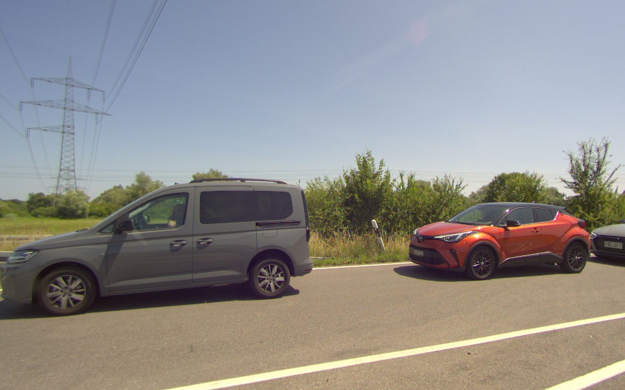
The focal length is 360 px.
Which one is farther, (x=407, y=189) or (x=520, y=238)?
(x=407, y=189)

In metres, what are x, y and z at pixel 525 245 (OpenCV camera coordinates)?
(4.53, 1.03, 7.52)

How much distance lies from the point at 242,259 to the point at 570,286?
5816 mm

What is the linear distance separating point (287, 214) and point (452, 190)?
665 inches

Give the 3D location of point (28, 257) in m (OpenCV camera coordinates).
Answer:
(-3.68, 0.78, 4.75)

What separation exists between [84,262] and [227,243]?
1.87 meters

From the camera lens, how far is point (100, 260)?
4.96 metres

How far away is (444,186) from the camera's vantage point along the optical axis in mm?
20417

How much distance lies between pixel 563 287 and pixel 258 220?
5564 millimetres

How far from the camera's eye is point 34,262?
4738mm

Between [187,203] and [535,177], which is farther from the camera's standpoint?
[535,177]

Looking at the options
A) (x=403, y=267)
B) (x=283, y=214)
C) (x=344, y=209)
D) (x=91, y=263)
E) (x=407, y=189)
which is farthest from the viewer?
(x=407, y=189)

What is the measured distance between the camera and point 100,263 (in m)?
4.98

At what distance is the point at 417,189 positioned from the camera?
19753mm

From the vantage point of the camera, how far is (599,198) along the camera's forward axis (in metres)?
16.0

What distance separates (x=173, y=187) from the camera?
542 cm

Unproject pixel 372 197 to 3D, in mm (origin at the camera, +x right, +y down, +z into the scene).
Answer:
(3172, 130, 19012)

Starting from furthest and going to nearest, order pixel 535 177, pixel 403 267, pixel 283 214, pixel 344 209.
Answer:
pixel 535 177 > pixel 344 209 > pixel 403 267 > pixel 283 214

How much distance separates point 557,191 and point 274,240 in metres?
16.3

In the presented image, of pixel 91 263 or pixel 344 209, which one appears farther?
pixel 344 209

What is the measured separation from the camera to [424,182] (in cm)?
2112

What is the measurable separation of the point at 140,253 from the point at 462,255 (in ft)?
18.9

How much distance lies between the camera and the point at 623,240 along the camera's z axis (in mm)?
9033
